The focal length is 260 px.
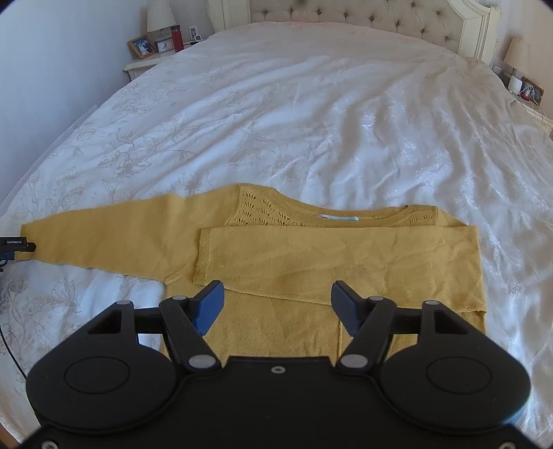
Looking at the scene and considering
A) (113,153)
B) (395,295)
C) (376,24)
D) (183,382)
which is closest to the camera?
(183,382)

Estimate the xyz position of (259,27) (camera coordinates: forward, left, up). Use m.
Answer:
(1.052, 0.108, 1.045)

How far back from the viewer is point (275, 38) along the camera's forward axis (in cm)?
95.0

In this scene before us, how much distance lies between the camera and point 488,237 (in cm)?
33.4

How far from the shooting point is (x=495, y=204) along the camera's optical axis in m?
0.372

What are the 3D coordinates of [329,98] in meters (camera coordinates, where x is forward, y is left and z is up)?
(0.604, -0.130, 0.332)

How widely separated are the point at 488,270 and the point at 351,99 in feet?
1.720

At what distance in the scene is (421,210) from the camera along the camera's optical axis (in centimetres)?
36.5

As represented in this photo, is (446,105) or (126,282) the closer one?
(126,282)

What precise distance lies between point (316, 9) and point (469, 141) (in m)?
1.281

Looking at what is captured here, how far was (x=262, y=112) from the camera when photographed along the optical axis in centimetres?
54.8

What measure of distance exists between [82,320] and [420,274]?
1.578 feet

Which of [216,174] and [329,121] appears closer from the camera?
[216,174]

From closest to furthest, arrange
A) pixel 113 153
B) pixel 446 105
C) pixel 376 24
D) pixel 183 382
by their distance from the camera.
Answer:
pixel 183 382
pixel 113 153
pixel 446 105
pixel 376 24

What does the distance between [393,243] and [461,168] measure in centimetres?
28.9

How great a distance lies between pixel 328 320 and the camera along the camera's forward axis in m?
0.283

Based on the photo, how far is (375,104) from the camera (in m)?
0.588

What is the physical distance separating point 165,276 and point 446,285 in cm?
38.4

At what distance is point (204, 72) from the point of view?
0.727m

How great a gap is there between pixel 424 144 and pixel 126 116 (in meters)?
0.766

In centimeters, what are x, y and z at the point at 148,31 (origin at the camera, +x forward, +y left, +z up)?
(124.0, 91.8, 136.9)

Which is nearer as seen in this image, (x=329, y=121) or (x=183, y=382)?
(x=183, y=382)

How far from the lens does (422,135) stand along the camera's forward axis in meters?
0.511
